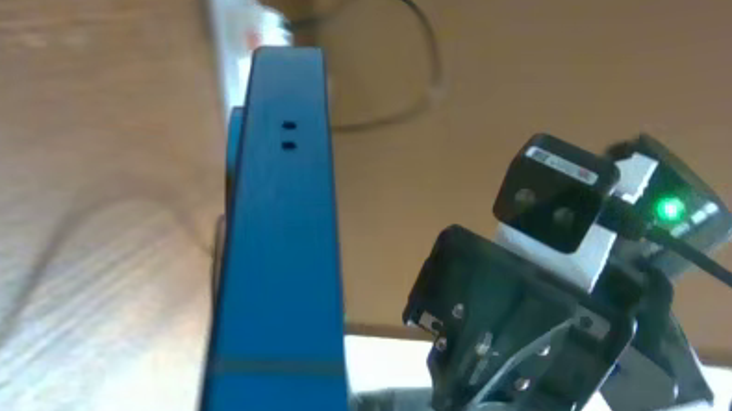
Of the two, point column 462, row 124 and point column 651, row 195, the one nearest the camera is point column 651, row 195.
From the look of it, point column 542, row 261 is 30.6cm from the camera.
The z-distance from the camera to point column 403, row 289 is 106.1cm.
